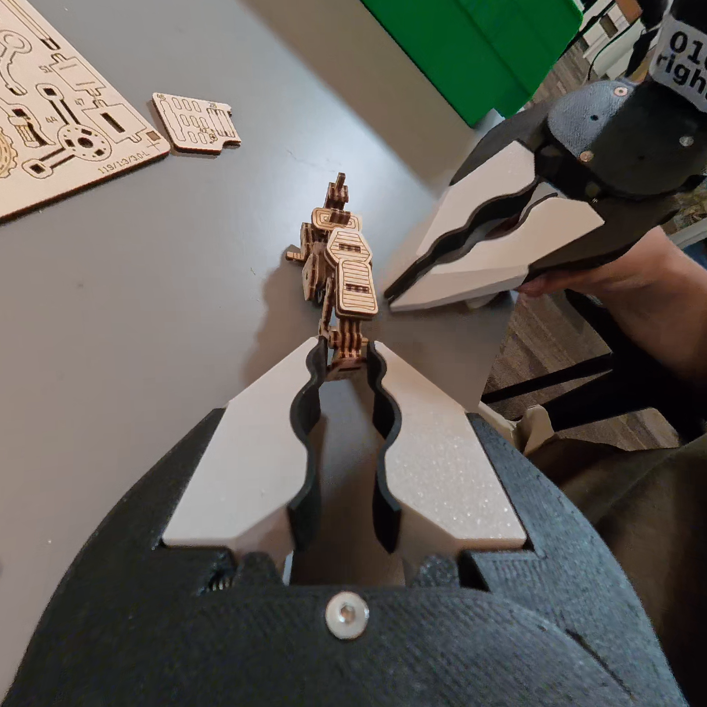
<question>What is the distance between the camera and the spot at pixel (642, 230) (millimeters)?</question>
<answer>161 mm.</answer>
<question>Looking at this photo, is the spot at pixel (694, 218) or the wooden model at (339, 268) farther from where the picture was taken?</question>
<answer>The spot at pixel (694, 218) is further away.</answer>
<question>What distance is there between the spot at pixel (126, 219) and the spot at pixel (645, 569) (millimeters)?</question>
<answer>Looks like 299 mm.</answer>
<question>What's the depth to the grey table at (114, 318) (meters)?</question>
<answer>Close to 0.126 m.</answer>
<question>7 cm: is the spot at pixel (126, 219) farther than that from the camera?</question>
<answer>Yes</answer>
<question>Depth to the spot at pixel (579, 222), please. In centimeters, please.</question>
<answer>The camera is 16.7 cm from the spot at pixel (579, 222).</answer>
